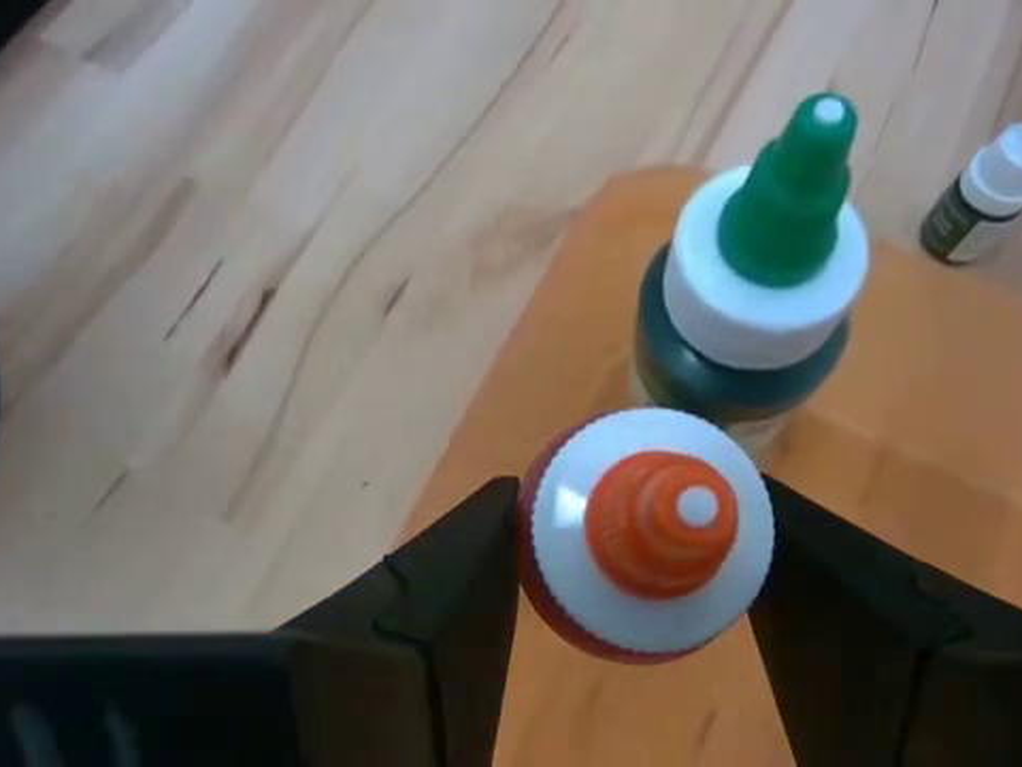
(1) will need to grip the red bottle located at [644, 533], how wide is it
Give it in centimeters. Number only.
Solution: 3.1
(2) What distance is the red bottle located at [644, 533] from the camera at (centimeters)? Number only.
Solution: 7.6
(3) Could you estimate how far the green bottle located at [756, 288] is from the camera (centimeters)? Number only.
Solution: 9.0
